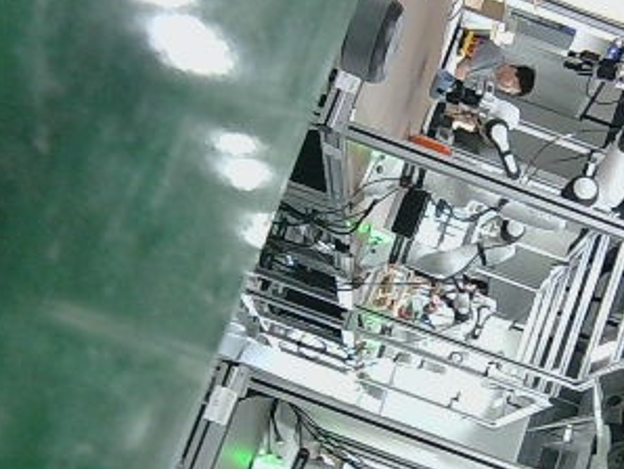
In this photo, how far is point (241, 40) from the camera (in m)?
0.215

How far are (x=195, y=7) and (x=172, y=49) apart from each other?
0.033 feet

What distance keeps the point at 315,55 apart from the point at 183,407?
0.110 metres

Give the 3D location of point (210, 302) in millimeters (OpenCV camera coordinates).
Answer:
(-28, 19, 273)

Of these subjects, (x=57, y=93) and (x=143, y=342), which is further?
(x=143, y=342)

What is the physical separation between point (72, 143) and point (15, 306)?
0.084 feet

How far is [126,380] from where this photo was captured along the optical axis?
22.0 cm

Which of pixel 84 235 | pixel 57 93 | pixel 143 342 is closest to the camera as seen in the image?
pixel 57 93

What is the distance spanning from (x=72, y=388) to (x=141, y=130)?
0.167 feet

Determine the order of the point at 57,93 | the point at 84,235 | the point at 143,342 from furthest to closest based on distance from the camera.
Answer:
the point at 143,342 > the point at 84,235 > the point at 57,93

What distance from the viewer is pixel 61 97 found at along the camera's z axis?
0.139m

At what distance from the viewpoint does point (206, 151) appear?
0.217 meters

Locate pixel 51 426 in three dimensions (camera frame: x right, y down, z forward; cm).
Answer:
(-4.8, 3.6, 18.3)

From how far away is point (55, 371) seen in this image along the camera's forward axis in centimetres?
17.5

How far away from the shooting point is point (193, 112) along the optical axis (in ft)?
0.653

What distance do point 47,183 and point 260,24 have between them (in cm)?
9.4

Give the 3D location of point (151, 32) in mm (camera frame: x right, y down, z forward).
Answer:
(-25, -32, 163)

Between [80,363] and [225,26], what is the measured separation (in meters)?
0.071

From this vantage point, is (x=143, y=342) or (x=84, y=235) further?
(x=143, y=342)

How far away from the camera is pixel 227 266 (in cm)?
27.8

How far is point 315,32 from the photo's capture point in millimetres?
284

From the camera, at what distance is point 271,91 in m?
0.255
